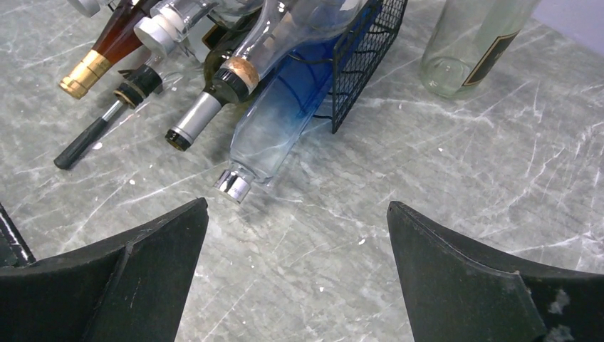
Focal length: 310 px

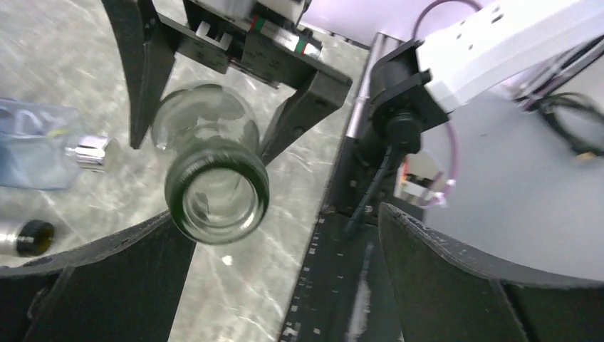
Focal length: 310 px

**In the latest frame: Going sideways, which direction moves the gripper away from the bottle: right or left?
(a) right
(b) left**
a

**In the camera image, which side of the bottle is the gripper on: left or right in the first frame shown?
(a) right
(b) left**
b

